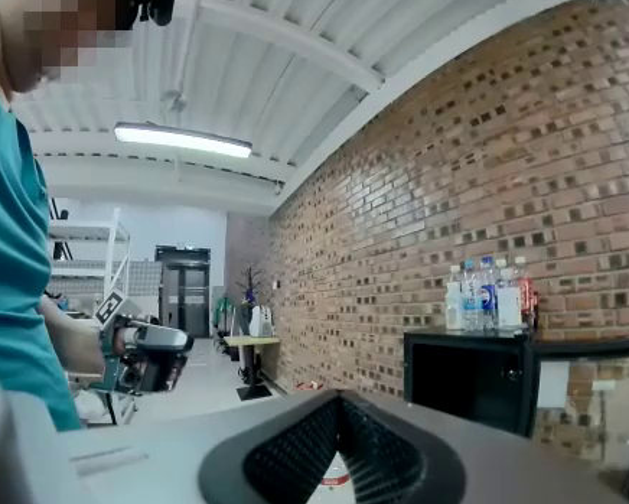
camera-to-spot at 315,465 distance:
7.0 cm.
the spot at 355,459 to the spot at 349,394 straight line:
3.3 cm.
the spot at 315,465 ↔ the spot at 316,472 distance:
0.5 cm.
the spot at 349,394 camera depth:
8.9 cm.
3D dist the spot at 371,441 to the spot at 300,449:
2.9 cm.
